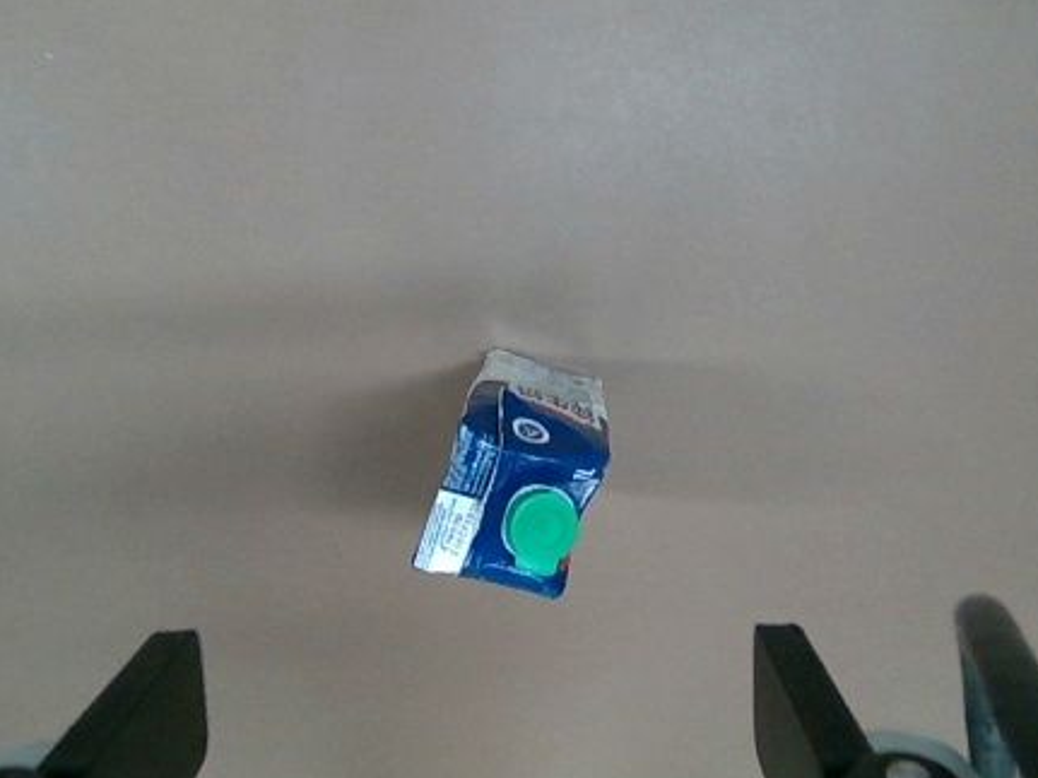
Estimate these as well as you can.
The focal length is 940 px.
- With the gripper opened to 6 cm, will the green round cap fit between the fingers?
- Yes
